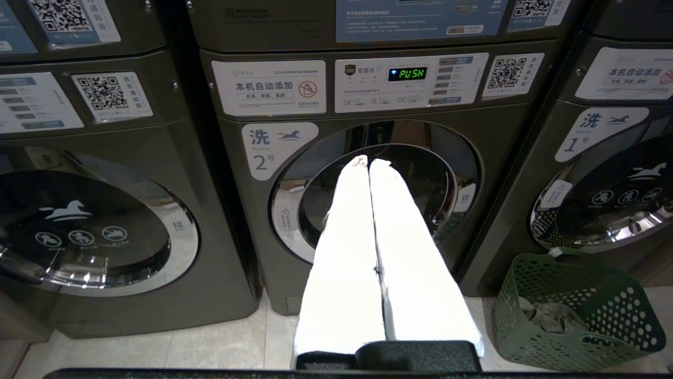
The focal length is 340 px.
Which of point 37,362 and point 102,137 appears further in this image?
point 37,362

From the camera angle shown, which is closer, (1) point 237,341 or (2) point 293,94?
(2) point 293,94

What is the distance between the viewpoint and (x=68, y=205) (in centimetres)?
77.5

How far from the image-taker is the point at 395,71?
2.027ft

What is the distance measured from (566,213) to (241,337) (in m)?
1.131

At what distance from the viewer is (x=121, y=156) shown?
688 millimetres

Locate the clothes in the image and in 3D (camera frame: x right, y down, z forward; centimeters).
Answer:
(547, 317), at (74.5, 43.7, 120.3)

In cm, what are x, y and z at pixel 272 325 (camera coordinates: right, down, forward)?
(-23.5, 48.7, 126.6)

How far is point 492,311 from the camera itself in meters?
1.273

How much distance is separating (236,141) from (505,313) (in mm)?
1027

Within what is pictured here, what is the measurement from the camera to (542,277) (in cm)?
118.3

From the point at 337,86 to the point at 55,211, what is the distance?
704 millimetres

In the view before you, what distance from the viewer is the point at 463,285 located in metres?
1.294

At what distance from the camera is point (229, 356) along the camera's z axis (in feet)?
3.919

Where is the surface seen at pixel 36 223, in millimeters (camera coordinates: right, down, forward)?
(-705, 73, 806)

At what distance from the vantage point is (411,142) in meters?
0.759

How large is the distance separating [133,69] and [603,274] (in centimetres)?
142.1

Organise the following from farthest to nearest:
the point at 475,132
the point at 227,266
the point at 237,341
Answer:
the point at 237,341
the point at 227,266
the point at 475,132

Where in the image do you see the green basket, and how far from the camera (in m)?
[573, 308], 1.237 m
